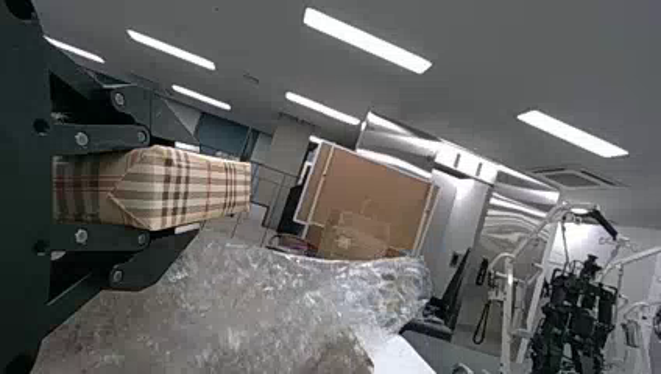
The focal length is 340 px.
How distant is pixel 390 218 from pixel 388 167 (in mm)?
562

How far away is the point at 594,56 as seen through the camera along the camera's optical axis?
244.4cm

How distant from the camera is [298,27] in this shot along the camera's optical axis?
3.351 metres

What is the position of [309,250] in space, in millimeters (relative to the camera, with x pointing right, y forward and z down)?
(-257, 3300, 630)

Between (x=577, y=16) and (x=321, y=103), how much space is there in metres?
3.599

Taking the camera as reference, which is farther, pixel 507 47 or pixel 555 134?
pixel 555 134

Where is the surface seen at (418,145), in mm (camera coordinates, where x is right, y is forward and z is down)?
(1138, 4661, -548)

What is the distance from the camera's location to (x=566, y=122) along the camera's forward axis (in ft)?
11.345

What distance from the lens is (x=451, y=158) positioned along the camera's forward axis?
4424mm

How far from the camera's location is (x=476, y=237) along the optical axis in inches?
176.71

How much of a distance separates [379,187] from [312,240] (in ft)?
3.009

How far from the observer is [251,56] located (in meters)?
4.405

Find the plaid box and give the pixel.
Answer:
(187,187)

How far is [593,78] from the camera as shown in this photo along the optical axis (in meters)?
2.690

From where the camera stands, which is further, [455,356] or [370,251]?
[455,356]

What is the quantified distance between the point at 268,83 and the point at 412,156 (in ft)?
7.881

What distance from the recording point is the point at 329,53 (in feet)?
12.171

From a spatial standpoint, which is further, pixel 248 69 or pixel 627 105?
pixel 248 69
